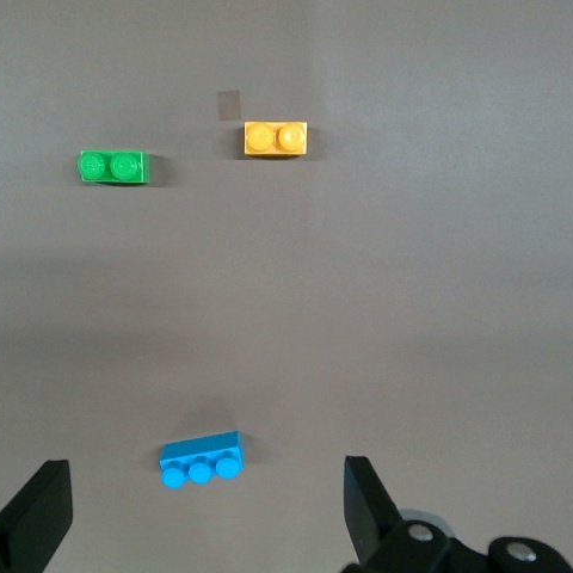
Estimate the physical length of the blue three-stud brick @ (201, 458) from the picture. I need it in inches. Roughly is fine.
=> 4
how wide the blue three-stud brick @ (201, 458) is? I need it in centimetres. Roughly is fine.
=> 5
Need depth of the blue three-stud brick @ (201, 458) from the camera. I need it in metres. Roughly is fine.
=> 0.54
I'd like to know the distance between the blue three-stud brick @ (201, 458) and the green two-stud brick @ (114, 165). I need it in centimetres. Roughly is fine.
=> 34
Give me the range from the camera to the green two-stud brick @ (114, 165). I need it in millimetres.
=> 457
